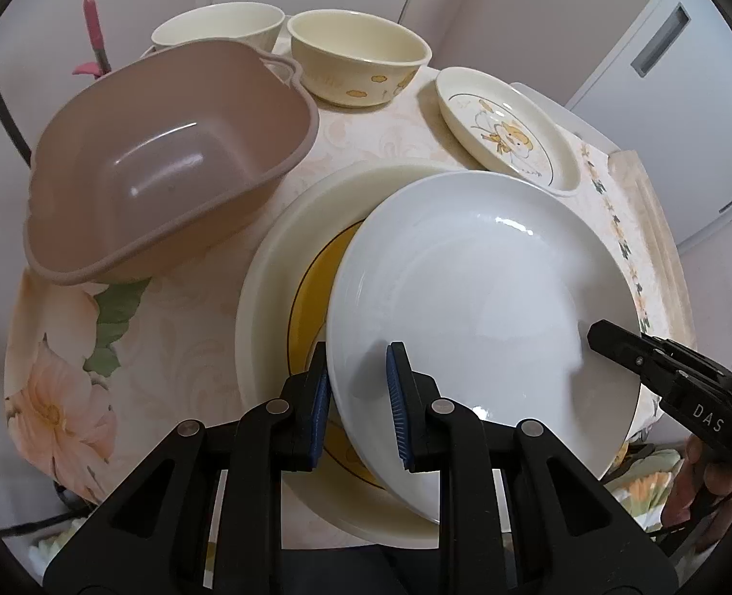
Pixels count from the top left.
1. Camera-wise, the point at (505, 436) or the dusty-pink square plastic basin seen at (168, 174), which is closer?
point at (505, 436)
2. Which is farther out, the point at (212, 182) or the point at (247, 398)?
point at (212, 182)
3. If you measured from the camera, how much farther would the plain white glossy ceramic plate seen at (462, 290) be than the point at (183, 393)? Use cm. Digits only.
4.0
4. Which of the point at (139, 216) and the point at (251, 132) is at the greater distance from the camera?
point at (251, 132)
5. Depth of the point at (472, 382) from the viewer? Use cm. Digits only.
14.3
